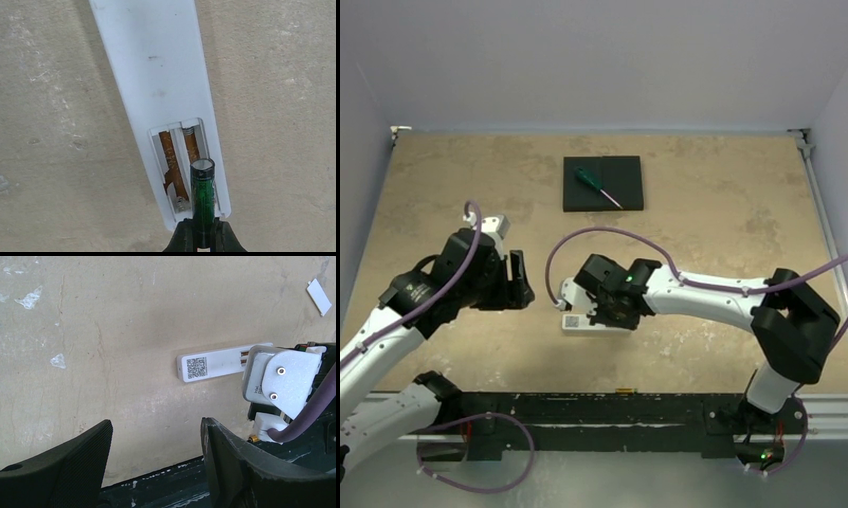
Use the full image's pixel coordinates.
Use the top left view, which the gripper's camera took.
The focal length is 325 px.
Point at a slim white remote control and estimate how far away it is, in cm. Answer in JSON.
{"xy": [153, 69], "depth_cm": 12.1}
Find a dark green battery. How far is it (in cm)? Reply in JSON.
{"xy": [203, 193], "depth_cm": 13.0}
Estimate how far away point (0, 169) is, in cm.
15.3
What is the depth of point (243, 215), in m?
0.201
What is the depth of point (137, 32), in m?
0.113
